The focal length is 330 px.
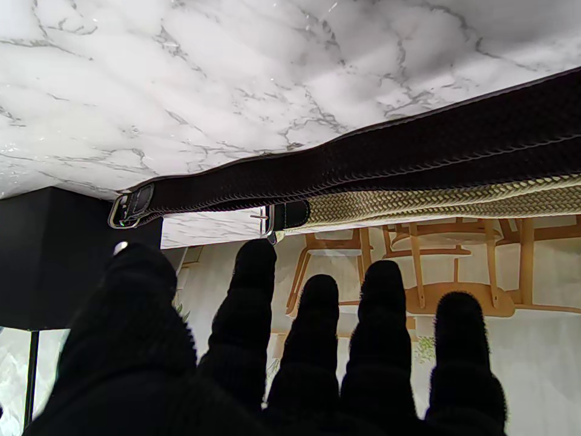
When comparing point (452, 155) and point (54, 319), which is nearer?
point (452, 155)

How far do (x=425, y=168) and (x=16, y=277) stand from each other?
409 millimetres

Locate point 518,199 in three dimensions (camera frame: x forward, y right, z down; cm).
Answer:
(29.0, 20.2, -1.6)

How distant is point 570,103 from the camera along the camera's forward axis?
0.501 ft

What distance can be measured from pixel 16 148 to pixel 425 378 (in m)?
0.626

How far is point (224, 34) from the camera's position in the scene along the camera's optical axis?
0.142 meters

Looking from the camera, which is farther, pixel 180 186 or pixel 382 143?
pixel 180 186

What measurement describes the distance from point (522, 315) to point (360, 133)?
510mm

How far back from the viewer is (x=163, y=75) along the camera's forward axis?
169mm

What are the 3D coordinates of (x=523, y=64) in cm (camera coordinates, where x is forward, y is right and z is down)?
(15.4, 10.8, -7.1)

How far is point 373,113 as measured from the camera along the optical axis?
199 millimetres

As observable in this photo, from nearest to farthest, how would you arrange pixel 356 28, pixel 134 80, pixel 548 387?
pixel 356 28
pixel 134 80
pixel 548 387

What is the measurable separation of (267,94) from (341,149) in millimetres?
63

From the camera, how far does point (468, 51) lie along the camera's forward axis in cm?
14.6

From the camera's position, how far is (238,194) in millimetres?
261

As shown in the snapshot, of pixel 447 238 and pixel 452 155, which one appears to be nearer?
pixel 452 155

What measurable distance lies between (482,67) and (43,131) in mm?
270

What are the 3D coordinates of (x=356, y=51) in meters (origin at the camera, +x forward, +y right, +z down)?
(0.149, 0.029, -0.074)

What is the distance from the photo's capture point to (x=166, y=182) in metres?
0.309

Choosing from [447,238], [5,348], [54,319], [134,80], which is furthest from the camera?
[5,348]

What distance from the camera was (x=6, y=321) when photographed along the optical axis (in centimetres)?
33.8

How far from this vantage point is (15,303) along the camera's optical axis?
33.6 centimetres

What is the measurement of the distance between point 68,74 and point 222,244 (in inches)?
28.34
